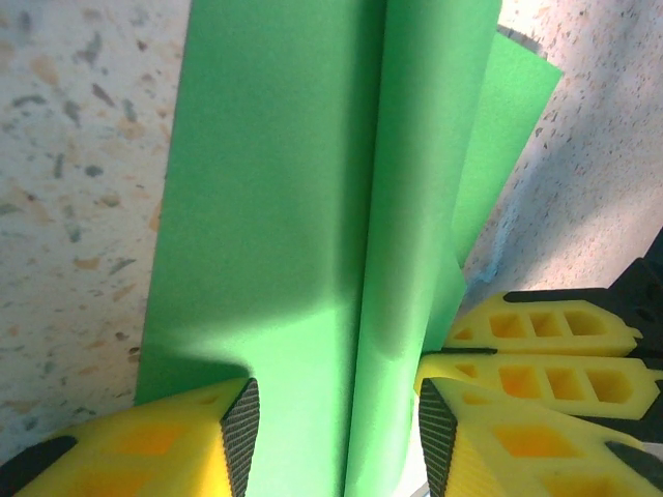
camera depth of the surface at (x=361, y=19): 66 mm
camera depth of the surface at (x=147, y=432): 67 mm
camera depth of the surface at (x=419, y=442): 210 mm
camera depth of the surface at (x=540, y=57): 112 mm
